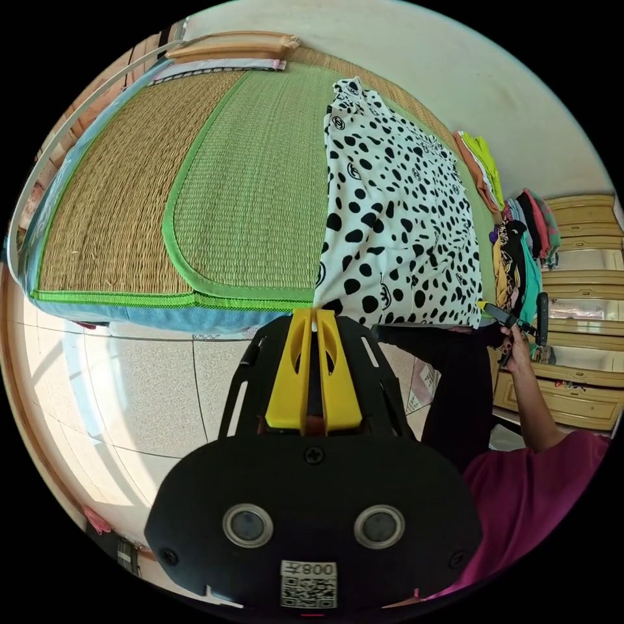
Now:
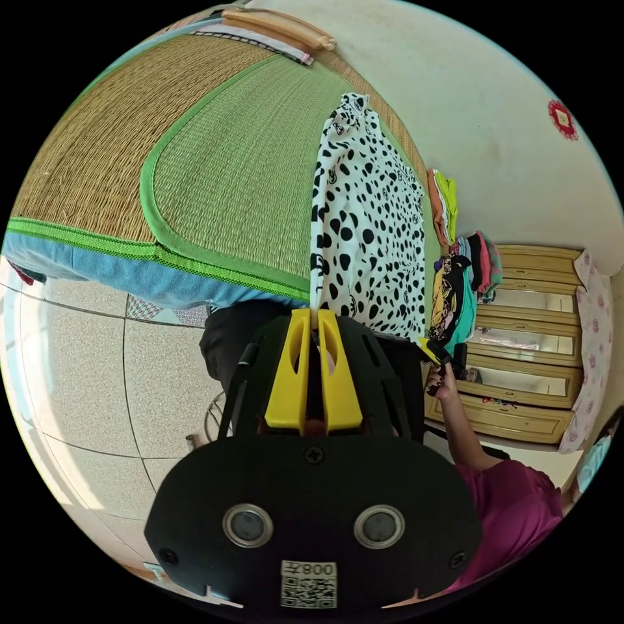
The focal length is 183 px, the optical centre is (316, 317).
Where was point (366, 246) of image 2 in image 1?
[408, 234]
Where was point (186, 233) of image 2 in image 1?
[217, 277]
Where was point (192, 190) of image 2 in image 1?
[211, 236]
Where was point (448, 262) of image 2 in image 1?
[503, 230]
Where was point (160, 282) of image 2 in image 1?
[207, 320]
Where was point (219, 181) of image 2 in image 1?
[234, 220]
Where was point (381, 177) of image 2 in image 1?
[407, 157]
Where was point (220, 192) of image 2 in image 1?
[237, 230]
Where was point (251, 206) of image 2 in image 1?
[270, 234]
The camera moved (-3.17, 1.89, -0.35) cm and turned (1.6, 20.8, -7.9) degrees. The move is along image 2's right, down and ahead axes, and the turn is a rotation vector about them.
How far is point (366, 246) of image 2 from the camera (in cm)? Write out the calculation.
Same point in image 1: (408, 234)
Lens distortion: too large to triangulate
Estimated depth ≈ 30.9 cm
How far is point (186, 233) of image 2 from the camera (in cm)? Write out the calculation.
Same point in image 1: (217, 277)
Lens distortion: too large to triangulate
Estimated depth ≈ 12.1 cm
